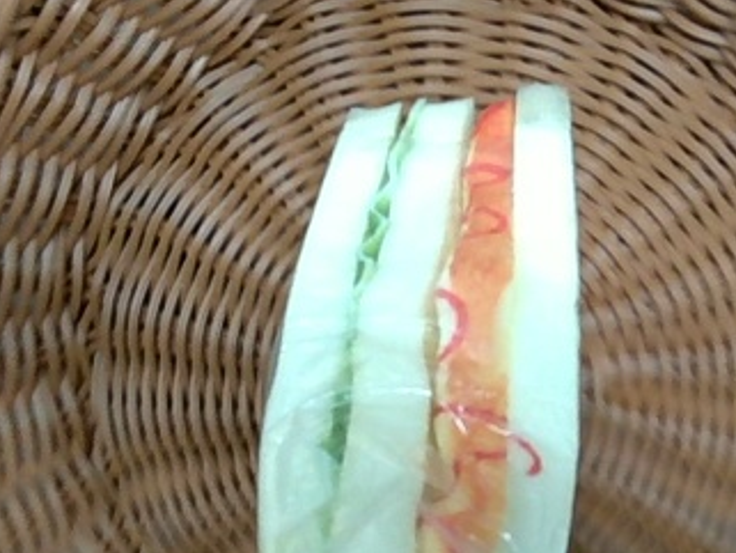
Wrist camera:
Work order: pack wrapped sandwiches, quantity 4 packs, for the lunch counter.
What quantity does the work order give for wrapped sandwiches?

4 packs

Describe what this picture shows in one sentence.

A plastic-wrapped sandwich on white bread, with a green leafy filling and an orange-red filling, lies in a brown woven wicker basket.

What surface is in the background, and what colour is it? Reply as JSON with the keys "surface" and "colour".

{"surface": "woven wicker", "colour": "brown"}

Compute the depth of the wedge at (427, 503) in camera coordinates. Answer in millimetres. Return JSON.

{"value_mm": 122}

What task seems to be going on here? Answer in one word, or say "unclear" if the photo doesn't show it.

Unclear

